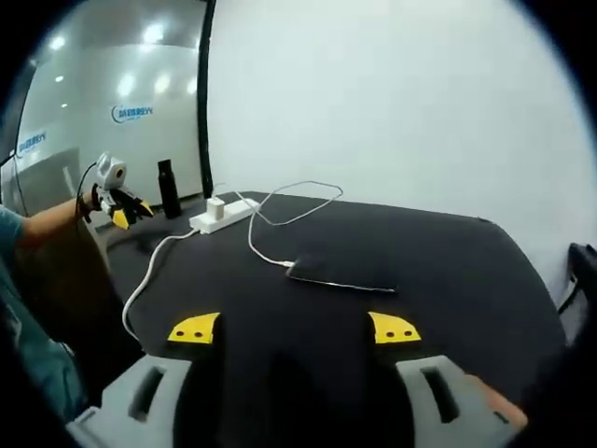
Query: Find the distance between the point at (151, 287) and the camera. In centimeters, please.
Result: 25.2
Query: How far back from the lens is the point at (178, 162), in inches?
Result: 36.5
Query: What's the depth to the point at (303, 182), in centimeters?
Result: 77.1
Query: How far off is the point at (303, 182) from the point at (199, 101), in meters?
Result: 0.842
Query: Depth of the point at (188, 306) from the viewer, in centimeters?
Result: 22.1
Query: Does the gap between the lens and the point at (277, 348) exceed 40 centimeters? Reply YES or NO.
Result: NO
